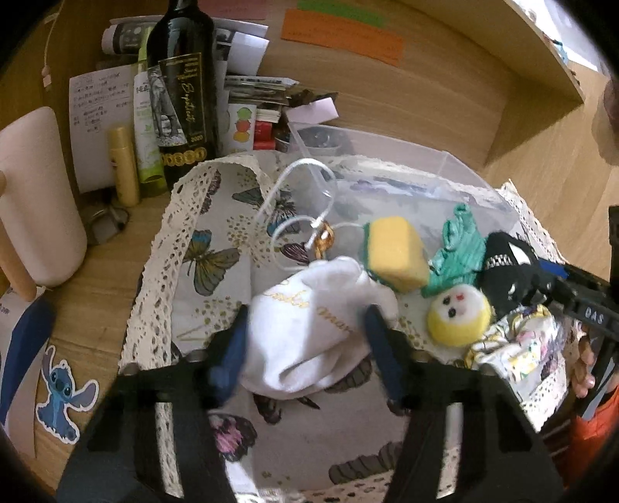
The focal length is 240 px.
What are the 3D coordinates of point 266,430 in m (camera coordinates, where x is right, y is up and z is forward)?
(-0.021, -0.089, 0.090)

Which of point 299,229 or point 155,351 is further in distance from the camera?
point 299,229

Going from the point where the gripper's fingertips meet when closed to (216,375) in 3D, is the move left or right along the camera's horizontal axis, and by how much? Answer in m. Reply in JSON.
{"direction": "left", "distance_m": 0.030}

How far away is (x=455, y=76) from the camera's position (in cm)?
31.3

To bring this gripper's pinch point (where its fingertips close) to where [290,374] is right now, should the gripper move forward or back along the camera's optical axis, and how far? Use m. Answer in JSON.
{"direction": "back", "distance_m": 0.038}

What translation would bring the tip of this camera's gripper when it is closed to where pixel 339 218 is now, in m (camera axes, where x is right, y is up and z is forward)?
(0.020, 0.055, 0.026)

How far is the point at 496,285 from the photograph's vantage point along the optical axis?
0.443 feet

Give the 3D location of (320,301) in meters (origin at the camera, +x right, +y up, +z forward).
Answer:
(0.005, -0.024, 0.106)

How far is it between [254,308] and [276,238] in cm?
10.2

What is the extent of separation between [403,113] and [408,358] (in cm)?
45.1

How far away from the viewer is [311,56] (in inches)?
11.46

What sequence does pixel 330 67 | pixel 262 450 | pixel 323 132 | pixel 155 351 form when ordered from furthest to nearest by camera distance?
pixel 330 67 > pixel 323 132 > pixel 155 351 > pixel 262 450

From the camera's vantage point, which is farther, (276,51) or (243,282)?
(276,51)

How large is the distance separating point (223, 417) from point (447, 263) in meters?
0.19

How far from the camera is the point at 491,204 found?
0.794ft

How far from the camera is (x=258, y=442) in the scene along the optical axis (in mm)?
84

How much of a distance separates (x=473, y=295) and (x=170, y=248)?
0.752 feet

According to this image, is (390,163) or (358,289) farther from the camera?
(390,163)

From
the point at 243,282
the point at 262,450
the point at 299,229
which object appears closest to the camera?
the point at 262,450

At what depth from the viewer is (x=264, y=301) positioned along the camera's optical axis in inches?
4.22

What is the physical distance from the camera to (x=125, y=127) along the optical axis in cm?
17.4

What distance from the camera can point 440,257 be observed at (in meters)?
0.17

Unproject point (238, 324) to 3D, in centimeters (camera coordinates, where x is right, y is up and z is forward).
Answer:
(-3.0, -3.2, 9.4)

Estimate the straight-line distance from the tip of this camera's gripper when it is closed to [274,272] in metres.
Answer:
0.05

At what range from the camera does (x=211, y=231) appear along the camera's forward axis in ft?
0.64

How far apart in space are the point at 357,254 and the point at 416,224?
0.06 meters

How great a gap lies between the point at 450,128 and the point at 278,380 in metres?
0.55
